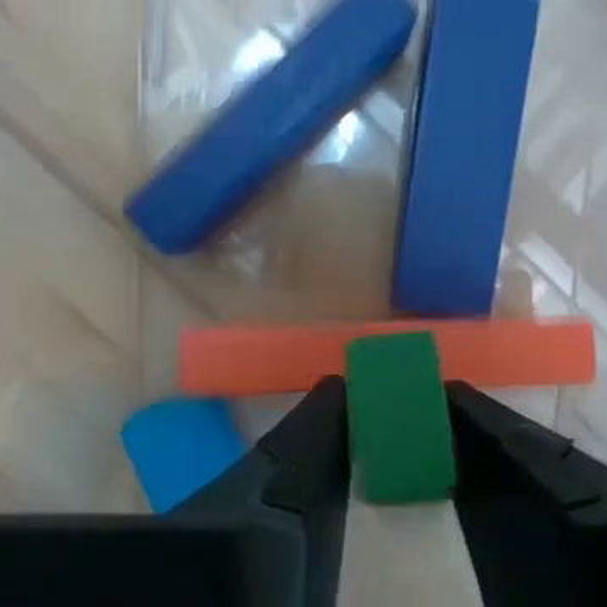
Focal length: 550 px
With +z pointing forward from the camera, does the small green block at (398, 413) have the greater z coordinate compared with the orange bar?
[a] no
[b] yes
[a] no

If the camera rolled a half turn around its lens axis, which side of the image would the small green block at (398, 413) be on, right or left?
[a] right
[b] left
[b] left

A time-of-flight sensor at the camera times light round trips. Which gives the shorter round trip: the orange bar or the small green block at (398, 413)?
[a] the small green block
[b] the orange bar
[a] the small green block

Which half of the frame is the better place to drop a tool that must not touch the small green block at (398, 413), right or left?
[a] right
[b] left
[b] left

